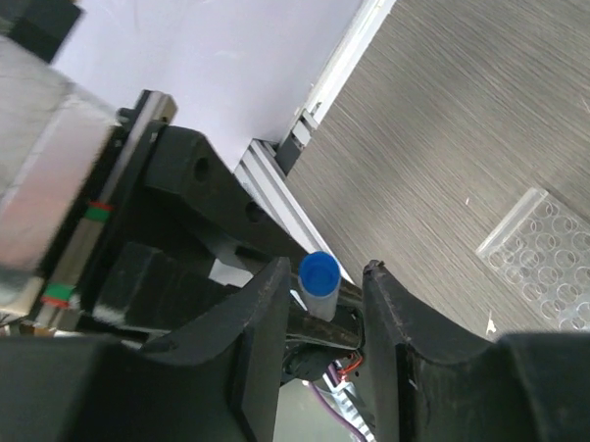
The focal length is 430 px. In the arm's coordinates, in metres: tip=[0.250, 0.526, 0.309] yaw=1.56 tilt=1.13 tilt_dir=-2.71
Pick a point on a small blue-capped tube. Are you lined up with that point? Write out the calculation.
Small blue-capped tube: pixel (318, 266)
Spot straight below the gripper: (552, 251)
Offset right in the picture ≈ 0.011 m, ignoring height (the point only appears left of the landing spot because of the viewpoint)
Offset up in the picture ≈ 0.000 m
Picture right, in the arm's axes = (cos(yaw), sin(yaw)) = (cos(1.56), sin(1.56)) = (0.011, 1.000)
Picture up, in the arm's axes = (-sin(yaw), cos(yaw)) = (-1.000, 0.011)
Move = offset right · picture right + offset up · picture up = 0.011 · (0.011, 1.000) + 0.000 · (-1.000, 0.011) = (0.000, 0.011) m
New position = tip + move = (0.250, 0.526) + (0.000, 0.011) = (0.250, 0.537) m
Length of the move = √(0.000² + 0.011²) = 0.011 m
Lined up (within 0.02 m)? 0.011 < 0.02, so yes
